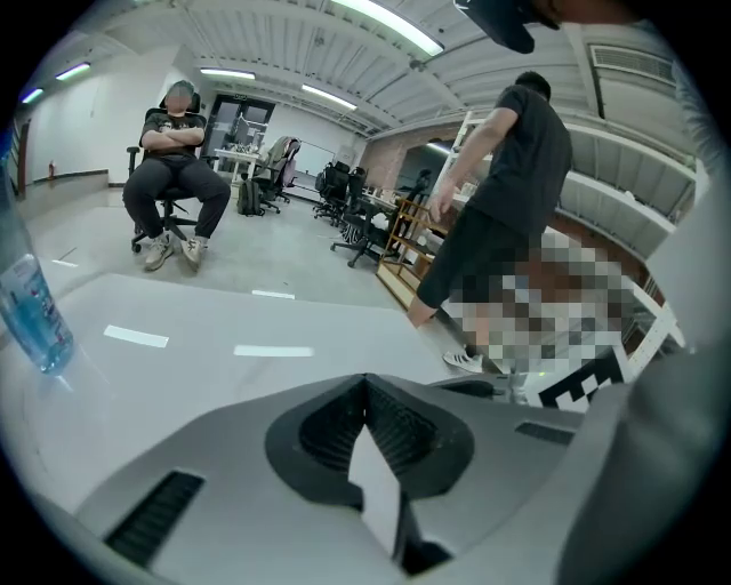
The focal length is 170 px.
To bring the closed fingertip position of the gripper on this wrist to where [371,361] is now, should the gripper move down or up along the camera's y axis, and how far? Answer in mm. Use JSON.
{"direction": "down", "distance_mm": 54}

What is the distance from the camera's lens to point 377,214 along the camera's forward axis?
1.56 metres

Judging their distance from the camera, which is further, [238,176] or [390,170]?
[390,170]

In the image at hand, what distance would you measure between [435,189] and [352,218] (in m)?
0.90

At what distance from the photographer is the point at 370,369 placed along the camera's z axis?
0.773ft

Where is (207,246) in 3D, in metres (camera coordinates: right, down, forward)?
(-1.189, -0.341, 1.021)

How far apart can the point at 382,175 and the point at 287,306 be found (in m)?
4.33

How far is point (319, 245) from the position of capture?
1920 mm

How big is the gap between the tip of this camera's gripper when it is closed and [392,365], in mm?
164

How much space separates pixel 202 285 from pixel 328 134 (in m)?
4.91

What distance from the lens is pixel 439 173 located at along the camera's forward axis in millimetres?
1723

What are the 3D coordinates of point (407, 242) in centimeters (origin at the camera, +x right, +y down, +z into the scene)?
(37.8, -41.6, 142.6)

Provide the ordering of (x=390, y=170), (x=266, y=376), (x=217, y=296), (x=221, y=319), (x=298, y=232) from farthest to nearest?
(x=390, y=170)
(x=298, y=232)
(x=217, y=296)
(x=221, y=319)
(x=266, y=376)

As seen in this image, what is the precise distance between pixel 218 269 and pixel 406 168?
8.824 ft

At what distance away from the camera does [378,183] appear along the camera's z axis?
365.2 centimetres

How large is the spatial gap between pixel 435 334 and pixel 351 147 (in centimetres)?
513.6

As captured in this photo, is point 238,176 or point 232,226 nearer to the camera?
point 232,226

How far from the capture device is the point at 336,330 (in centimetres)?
27.5

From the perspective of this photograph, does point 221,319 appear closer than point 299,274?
Yes

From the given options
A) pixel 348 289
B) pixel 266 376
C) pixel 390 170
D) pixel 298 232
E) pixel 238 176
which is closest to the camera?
pixel 266 376

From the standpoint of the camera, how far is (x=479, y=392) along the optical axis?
0.14 metres

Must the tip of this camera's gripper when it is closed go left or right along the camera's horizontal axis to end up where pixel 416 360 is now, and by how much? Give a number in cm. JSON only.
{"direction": "right", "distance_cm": 8.5}

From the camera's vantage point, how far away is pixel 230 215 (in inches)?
67.14

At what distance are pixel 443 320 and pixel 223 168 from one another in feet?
21.04

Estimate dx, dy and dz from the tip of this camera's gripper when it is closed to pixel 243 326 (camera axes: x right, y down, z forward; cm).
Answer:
(-17.4, -0.4, 9.9)

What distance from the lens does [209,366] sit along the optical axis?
5.75 inches

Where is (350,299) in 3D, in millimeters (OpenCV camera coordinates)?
(-94, 64, 1203)
